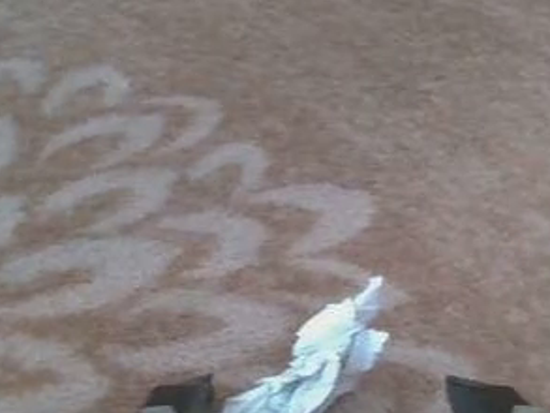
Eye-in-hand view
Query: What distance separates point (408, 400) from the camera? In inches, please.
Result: 8.9 inches, roughly.
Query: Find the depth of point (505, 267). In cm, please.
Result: Close to 28.5 centimeters.
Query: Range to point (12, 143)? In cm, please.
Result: I'd say 32.2 centimeters.
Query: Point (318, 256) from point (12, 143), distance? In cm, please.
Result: It's about 14.4 centimeters.
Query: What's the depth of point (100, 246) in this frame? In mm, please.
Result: Roughly 272 millimeters from the viewpoint.
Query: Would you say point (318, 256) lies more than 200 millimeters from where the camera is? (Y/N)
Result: Y
